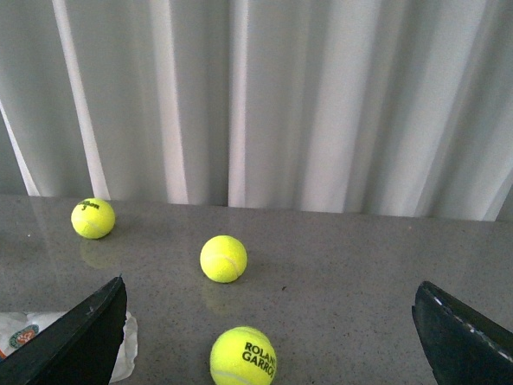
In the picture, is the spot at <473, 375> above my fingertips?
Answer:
no
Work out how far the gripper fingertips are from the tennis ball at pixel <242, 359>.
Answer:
approx. 25.2cm
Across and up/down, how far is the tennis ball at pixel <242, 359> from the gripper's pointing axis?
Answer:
left: 0.3cm, then down: 21.3cm
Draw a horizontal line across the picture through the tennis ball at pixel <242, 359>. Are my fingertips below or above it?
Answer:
above
